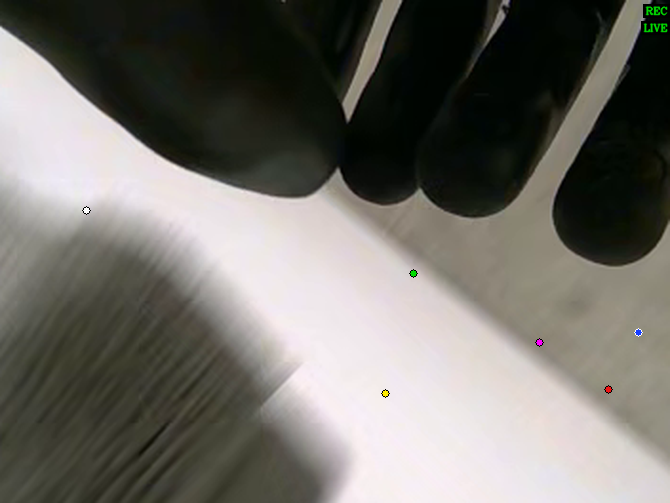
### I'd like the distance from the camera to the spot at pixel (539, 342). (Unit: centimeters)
about 74.1cm

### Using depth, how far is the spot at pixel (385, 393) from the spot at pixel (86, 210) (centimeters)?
about 25.1cm

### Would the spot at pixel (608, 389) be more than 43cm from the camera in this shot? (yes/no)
yes

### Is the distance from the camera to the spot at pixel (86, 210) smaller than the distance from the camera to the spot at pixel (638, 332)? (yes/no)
yes

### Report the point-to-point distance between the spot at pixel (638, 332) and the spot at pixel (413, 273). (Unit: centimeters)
about 22.7cm

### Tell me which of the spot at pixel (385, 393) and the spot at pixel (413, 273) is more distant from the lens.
the spot at pixel (413, 273)

